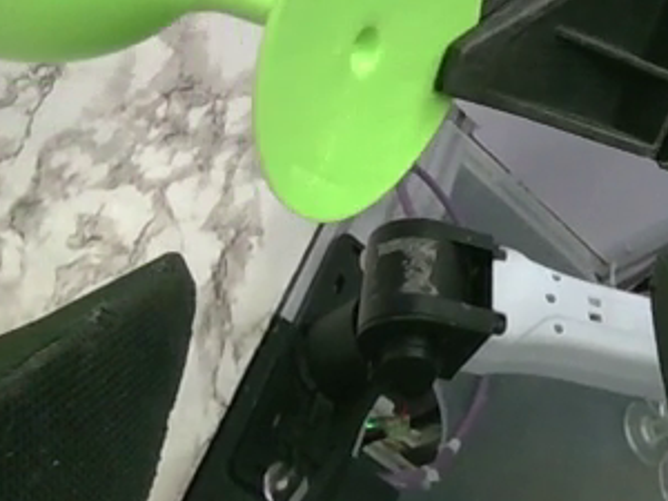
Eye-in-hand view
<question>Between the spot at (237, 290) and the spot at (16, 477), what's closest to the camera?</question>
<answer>The spot at (16, 477)</answer>
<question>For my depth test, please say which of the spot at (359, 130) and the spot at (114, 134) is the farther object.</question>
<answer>The spot at (114, 134)</answer>
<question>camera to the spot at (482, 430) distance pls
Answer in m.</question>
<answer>0.652 m</answer>
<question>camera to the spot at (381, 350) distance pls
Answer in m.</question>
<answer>0.480 m</answer>
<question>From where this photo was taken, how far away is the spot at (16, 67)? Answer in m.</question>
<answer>0.538 m</answer>
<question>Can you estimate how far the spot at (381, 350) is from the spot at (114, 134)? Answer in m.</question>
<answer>0.220 m</answer>
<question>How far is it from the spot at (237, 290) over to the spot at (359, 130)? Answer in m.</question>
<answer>0.398 m</answer>
